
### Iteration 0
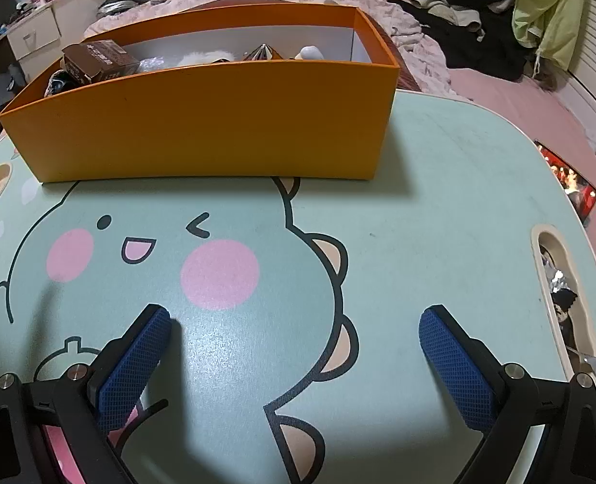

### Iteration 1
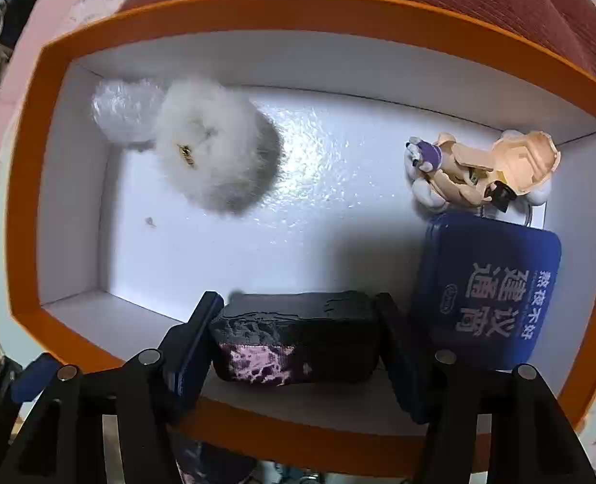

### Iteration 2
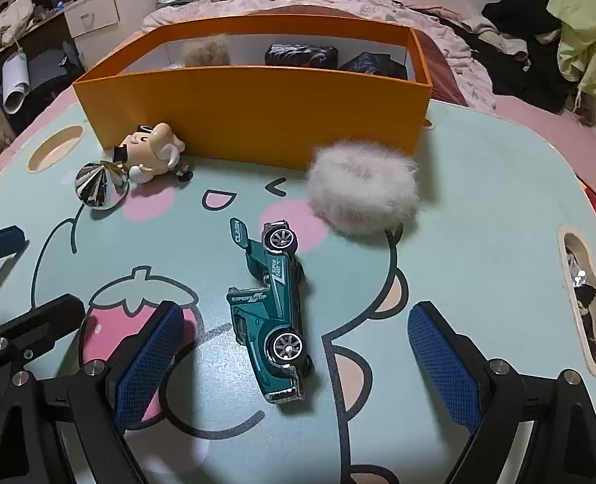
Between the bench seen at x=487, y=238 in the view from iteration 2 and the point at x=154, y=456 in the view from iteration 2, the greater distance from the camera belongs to the bench seen at x=487, y=238 in the view from iteration 2.
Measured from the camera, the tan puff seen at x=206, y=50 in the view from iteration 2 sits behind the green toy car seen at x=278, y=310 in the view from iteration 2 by 0.076 m.
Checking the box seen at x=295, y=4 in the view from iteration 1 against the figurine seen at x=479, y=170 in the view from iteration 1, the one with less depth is the box.
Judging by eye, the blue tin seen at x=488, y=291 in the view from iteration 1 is 0.095 m from the camera.
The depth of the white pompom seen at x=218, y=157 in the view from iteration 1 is 0.111 m.
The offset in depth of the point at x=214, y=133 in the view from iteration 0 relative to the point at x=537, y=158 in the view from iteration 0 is -0.039 m.
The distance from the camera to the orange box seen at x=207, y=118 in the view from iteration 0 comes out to 0.125 m.
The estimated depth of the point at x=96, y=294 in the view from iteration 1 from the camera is 0.145 m.
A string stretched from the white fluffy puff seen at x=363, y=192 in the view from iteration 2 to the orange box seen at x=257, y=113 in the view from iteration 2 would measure 0.070 m.
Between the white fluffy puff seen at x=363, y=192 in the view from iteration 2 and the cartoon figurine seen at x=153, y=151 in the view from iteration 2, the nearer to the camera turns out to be the white fluffy puff.
